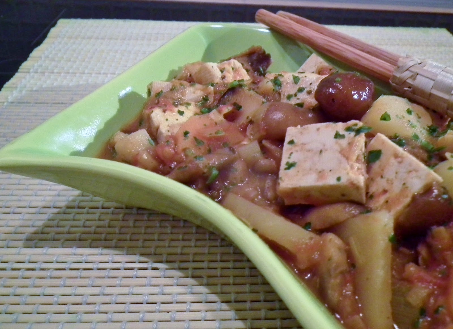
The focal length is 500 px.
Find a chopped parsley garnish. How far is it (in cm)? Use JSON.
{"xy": [358, 129], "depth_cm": 18.0}
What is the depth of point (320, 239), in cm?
16.6
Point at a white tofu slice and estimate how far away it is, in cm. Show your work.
Location: (323, 164)
Endpoints: (278, 185), (364, 145)
Size in the image = √((364 − 278)² + (185 − 145)²) = 95 px
True size ≈ 3.3 cm
Depth = focal length × true size ÷ size in the image = 500 × 3.3 ÷ 95 = 17.4 cm
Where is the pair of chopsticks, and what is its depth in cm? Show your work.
Location: (332, 43)
Endpoints: (256, 12), (393, 67)
Size in the image = √((393 − 256)² + (67 − 12)²) = 148 px
True size ≈ 7.7 cm
Depth = focal length × true size ÷ size in the image = 500 × 7.7 ÷ 148 = 26.0 cm
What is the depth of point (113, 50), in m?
0.34
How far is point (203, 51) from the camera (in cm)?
28.5
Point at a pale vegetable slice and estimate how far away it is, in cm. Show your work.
Location: (276, 229)
Endpoints: (225, 196), (314, 253)
Size in the image = √((314 − 225)² + (253 − 196)²) = 106 px
True size ≈ 3.6 cm
Depth = focal length × true size ÷ size in the image = 500 × 3.6 ÷ 106 = 17.0 cm
